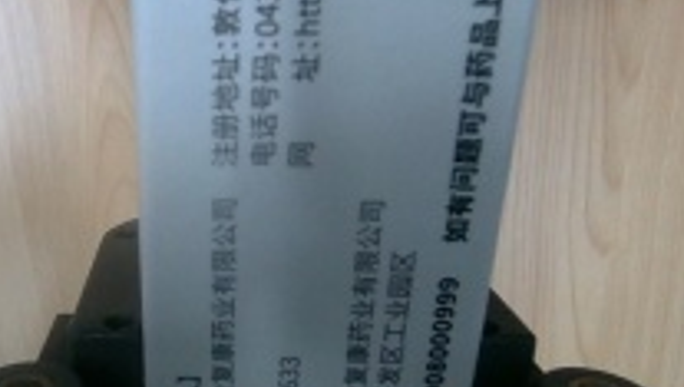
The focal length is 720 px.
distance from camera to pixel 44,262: 12 inches.
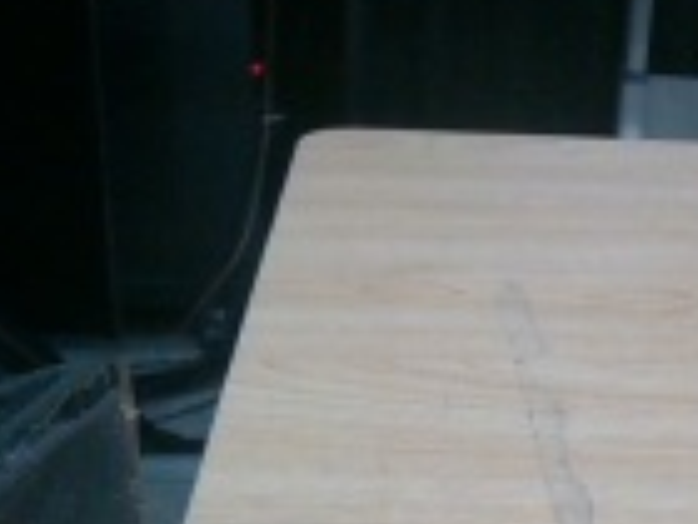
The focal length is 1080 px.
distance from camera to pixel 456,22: 54 inches.
